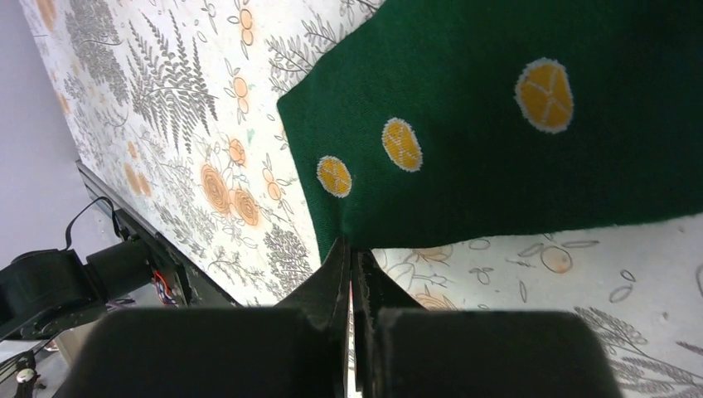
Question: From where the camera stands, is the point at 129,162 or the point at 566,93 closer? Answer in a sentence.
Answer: It's the point at 566,93.

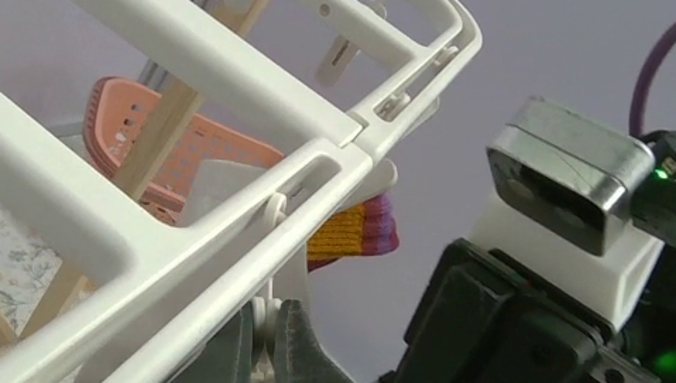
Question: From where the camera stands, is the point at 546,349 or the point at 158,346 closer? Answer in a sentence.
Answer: It's the point at 158,346.

